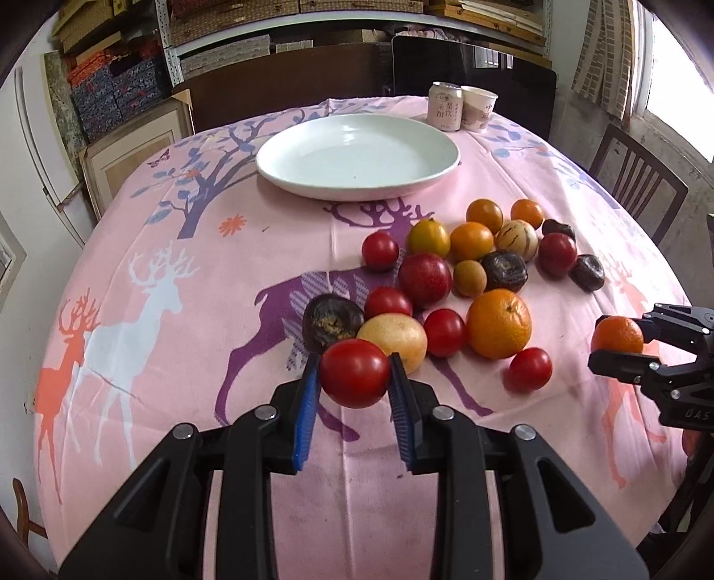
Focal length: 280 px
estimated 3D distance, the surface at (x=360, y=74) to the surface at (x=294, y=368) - 1.21 meters
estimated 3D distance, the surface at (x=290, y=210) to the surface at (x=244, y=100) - 1.01 meters
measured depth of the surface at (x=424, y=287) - 0.18 meters
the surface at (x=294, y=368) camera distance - 0.17 meters
